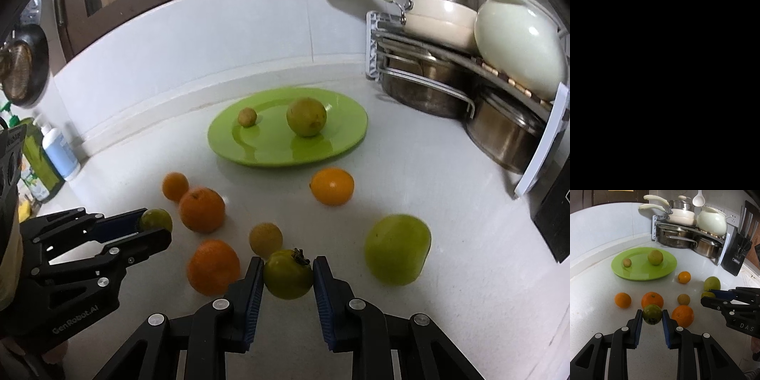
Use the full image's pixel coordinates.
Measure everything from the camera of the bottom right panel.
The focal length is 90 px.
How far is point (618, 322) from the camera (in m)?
0.157
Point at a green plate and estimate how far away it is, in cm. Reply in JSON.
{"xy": [668, 272], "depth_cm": 24.2}
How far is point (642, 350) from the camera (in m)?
0.123
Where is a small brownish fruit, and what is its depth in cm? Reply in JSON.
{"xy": [627, 262], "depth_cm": 26.3}
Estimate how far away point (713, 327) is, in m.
0.146
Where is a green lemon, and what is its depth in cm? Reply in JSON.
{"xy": [655, 257], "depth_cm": 25.9}
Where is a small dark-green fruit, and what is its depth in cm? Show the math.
Pixel: (652, 314)
Edge pixels: (652, 304), (652, 325)
Size in the image = 325 - 304 = 21 px
Actual size ~ 2.8 cm
Distance from the camera = focal length * actual size / size in the image = 90 * 2.8 / 21 = 12.0 cm
